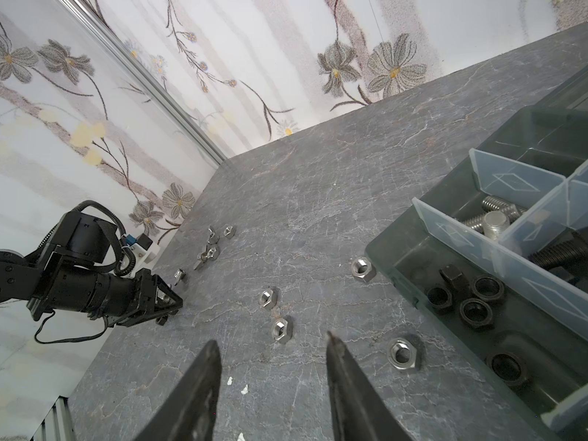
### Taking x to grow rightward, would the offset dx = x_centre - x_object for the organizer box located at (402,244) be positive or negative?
Negative

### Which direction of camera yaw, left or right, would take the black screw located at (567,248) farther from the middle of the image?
Left

